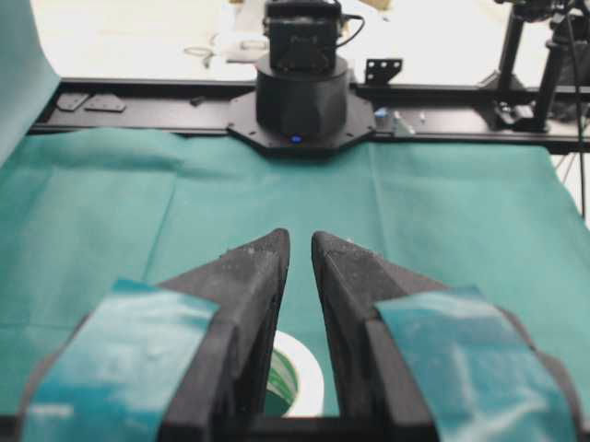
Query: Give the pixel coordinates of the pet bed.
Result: I can't tell, because I don't see any pet bed.
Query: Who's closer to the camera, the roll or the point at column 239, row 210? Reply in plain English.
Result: The roll is in front.
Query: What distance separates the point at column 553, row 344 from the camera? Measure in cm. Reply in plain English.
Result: The point at column 553, row 344 sits about 49.9 centimetres away.
